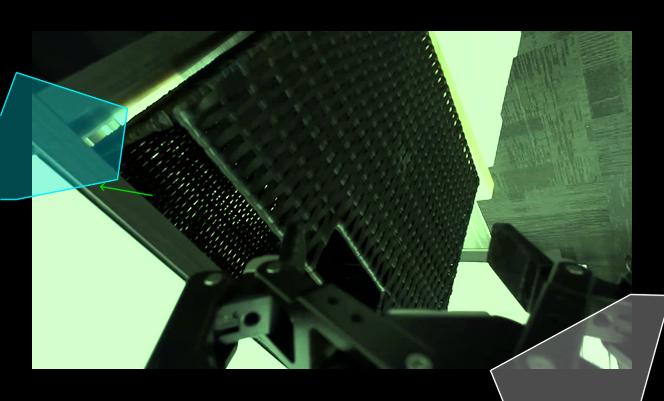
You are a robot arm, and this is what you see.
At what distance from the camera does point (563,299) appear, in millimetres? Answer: 94 mm
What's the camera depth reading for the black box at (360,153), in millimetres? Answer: 265 mm
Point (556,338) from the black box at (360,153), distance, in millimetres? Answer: 201 mm
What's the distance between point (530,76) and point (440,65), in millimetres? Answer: 1047 mm
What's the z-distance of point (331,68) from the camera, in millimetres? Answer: 246 mm
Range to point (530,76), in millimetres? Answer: 1233 mm
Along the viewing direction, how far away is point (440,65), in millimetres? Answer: 407 mm
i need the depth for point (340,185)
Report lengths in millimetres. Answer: 241 mm
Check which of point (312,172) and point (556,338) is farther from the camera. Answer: Point (312,172)
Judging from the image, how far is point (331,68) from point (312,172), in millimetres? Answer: 82 mm
